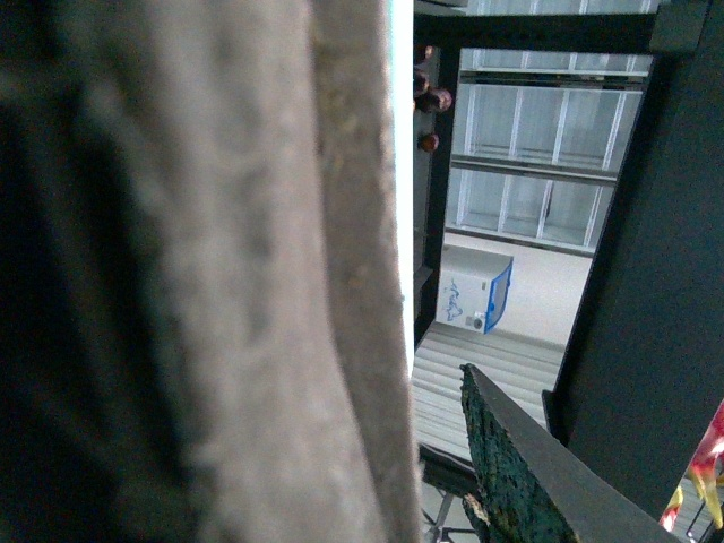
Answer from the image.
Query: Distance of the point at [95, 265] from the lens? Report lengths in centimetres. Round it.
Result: 6 centimetres
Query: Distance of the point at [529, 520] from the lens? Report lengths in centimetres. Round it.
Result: 7 centimetres
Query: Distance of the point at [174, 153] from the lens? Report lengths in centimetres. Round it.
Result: 6 centimetres
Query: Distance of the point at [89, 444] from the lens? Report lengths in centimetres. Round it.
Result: 6 centimetres
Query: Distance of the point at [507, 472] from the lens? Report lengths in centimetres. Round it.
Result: 8 centimetres
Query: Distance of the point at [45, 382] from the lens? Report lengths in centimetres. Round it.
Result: 6 centimetres
